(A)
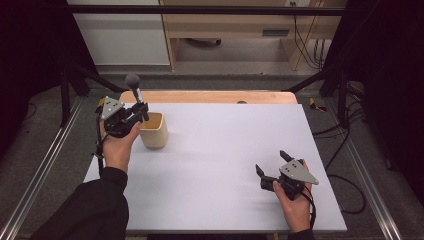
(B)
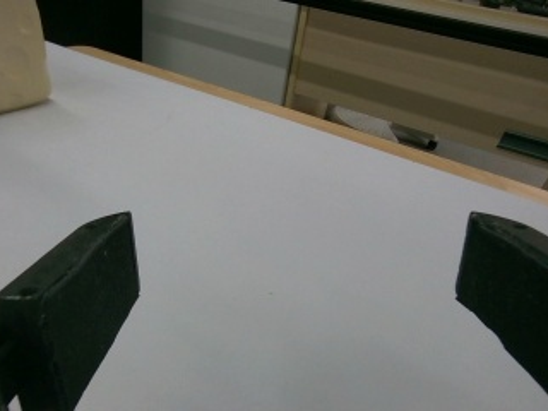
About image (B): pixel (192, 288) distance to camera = 8.0 inches
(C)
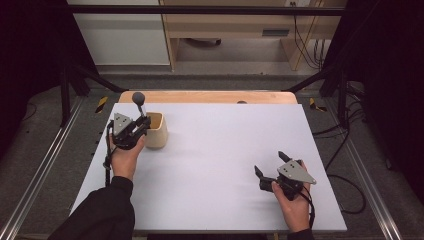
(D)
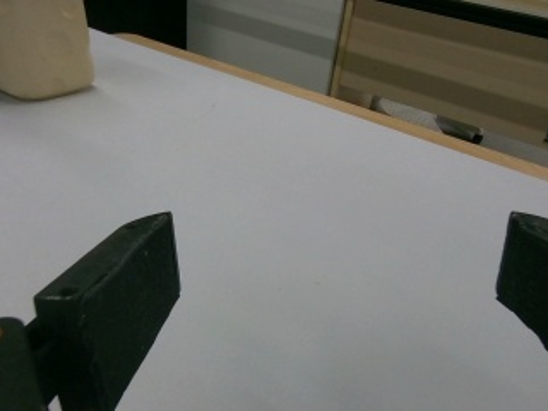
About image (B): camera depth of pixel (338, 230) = 10.7 inches
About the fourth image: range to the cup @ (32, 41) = 13.1 inches
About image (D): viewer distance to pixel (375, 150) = 14.0 inches
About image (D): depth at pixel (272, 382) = 6.2 inches
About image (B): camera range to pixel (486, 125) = 50.1 inches
